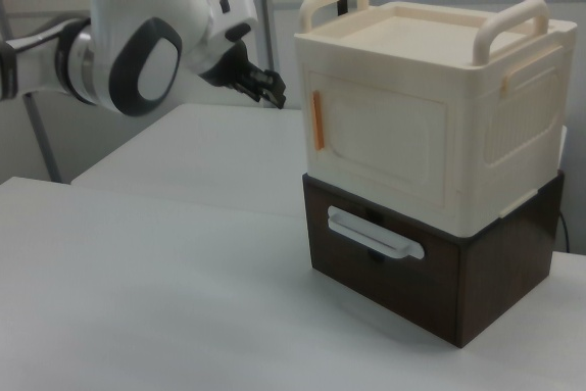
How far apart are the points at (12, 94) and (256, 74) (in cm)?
32.4
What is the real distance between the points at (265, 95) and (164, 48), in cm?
23.9
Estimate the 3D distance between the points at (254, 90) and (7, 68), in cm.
34.3
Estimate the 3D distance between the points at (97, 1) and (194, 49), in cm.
13.4
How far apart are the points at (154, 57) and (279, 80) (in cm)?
23.1
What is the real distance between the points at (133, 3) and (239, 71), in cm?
20.4
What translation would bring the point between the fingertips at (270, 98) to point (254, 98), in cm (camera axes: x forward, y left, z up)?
0.5, 2.4, 0.1
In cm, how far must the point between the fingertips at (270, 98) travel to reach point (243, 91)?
4.5
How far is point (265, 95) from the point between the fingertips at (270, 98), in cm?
6.4
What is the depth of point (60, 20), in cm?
75.8
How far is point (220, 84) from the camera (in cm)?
85.4
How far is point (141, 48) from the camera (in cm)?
68.8
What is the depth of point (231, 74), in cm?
83.8
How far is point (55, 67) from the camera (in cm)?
74.4
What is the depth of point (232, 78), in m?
0.845
